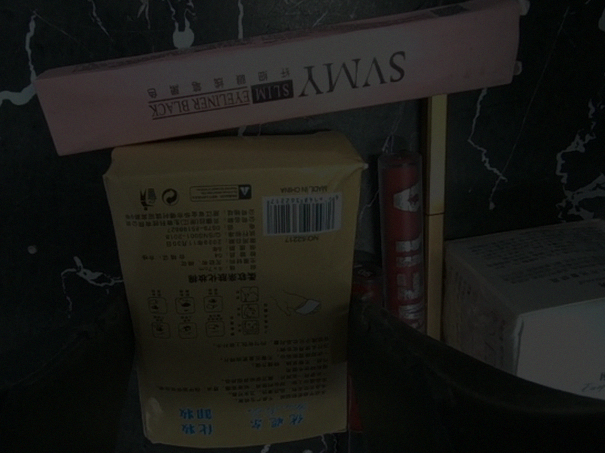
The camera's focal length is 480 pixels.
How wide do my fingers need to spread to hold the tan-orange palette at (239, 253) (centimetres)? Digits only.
5.9
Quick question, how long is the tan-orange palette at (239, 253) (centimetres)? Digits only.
9.0
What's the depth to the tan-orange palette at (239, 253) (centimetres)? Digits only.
12.2
